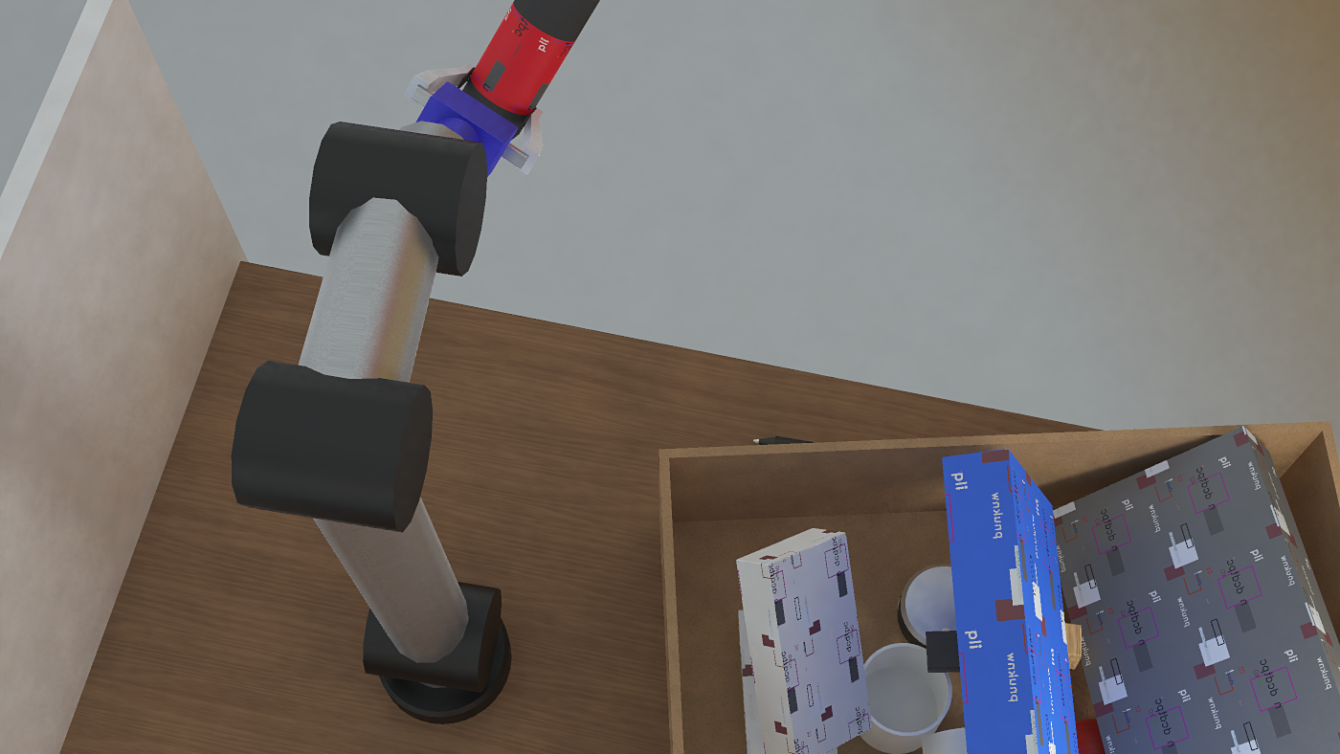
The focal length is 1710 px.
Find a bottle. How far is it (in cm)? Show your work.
Position in the image: (526, 55)
Opposite edges: (495, 34), (556, 71)
Apparent span = √((556 - 495)² + (71 - 34)²) = 71 px
True span ≈ 5.8 cm
Distance = focal length × true span / apparent span = 1710 × 5.8 / 71 = 139.7 cm
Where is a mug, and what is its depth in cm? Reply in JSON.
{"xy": [904, 698], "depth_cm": 157.4}
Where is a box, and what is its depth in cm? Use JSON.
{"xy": [805, 643], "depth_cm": 143.0}
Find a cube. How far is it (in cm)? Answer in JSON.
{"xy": [942, 652], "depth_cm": 147.7}
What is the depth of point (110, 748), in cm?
157.0
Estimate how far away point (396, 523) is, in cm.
105.7
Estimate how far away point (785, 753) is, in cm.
143.7
